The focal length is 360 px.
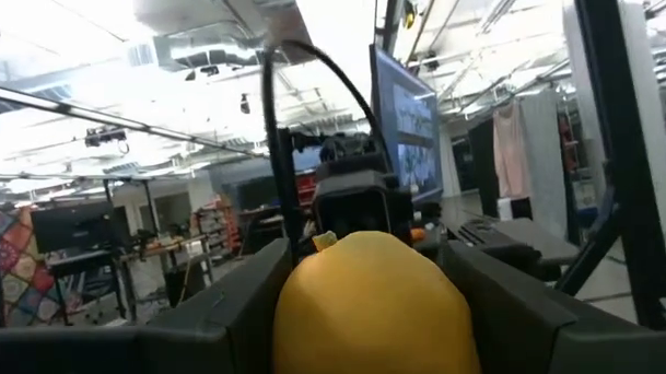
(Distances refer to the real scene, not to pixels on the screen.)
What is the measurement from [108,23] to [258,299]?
4131mm

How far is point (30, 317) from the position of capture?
4098 mm

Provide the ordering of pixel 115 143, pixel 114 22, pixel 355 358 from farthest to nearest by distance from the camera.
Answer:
pixel 115 143 → pixel 114 22 → pixel 355 358

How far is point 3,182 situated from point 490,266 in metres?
5.977

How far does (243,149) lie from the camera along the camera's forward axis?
557.9cm

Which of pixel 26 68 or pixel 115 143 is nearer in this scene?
pixel 26 68

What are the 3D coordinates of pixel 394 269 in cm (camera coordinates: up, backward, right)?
(-1.9, -8.1, 1.4)

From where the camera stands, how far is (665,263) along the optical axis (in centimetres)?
44.2

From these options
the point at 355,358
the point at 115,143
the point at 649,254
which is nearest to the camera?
the point at 355,358

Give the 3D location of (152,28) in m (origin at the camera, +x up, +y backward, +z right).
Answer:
(1.547, -3.489, -1.769)

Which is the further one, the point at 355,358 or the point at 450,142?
the point at 450,142

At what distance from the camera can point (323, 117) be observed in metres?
5.383

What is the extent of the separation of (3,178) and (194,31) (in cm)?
317.6

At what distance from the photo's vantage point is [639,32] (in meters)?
3.434

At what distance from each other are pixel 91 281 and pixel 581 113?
585.5 centimetres

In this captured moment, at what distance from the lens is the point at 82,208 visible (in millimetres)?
3458

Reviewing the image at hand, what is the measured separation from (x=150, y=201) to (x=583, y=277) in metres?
5.425

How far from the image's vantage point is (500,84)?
16.201 ft

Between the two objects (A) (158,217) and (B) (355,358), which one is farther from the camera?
(A) (158,217)

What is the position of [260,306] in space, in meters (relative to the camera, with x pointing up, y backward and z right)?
(-0.025, -0.075, -0.015)

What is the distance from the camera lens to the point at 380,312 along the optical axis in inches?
2.91

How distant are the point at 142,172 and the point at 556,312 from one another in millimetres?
5688

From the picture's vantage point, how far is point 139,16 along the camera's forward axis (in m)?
3.301
